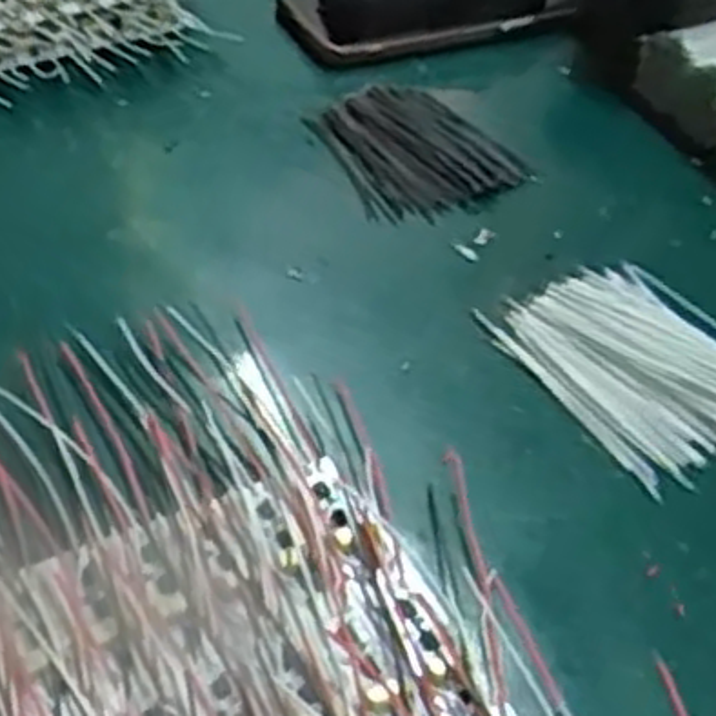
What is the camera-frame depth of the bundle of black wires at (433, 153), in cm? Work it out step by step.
Opposite edges: (304, 118), (533, 177)
Actual size parallel to the image plane ≈ 9.8 cm
Size in pixels = √((533 - 304)² + (177 - 118)²) = 236 px
Focal length ≈ 1160 px
Distance = focal length · actual size / size in pixels = 1160 · 9.8 / 236 = 48.2 cm
